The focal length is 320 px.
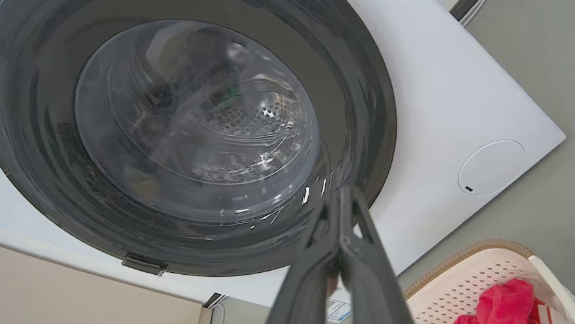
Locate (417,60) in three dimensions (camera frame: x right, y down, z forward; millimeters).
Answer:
(164, -130, 392)

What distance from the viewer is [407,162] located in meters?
0.48

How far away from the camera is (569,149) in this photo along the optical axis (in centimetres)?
46.3

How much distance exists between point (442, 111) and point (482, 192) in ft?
0.62

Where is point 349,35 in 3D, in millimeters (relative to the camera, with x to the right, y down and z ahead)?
(70, -144, 364)

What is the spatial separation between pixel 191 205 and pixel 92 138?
16.4 cm

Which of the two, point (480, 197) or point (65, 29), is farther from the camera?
point (480, 197)

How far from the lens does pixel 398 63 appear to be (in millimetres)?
394

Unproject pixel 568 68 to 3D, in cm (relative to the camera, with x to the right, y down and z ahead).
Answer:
(52.3, -17.7, 53.1)

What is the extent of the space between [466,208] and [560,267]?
6.47 inches

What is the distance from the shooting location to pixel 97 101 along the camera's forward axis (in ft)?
1.43

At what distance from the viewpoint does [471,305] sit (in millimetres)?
422

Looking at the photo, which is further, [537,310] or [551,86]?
[551,86]

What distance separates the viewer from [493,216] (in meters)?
0.54

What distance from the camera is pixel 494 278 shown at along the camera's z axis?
1.290ft

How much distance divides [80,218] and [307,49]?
39.4 centimetres

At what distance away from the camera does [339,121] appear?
0.42 meters

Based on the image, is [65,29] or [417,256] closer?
[65,29]

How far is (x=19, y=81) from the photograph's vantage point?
0.39 meters

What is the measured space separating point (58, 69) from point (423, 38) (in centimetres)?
41.6

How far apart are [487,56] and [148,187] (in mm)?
515
